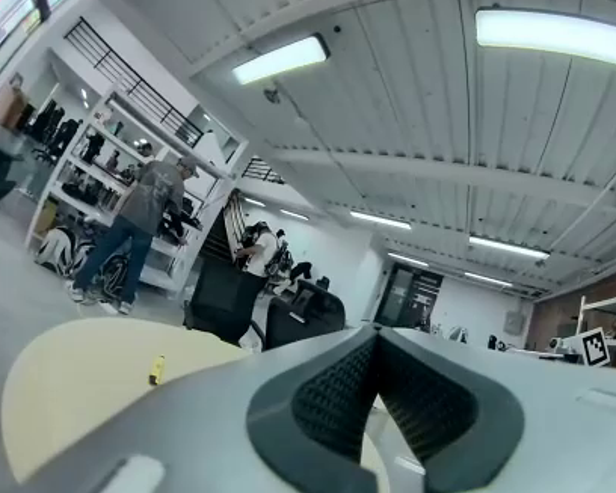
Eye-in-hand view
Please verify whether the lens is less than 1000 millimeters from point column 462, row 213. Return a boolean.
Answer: false
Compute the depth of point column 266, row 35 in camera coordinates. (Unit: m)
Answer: about 1.674 meters
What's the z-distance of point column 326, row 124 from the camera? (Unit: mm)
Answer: about 2672 millimeters
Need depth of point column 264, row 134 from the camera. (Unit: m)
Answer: about 3.819 meters
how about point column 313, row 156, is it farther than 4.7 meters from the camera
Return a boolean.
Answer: false
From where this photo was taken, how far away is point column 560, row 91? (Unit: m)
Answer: about 0.691 meters
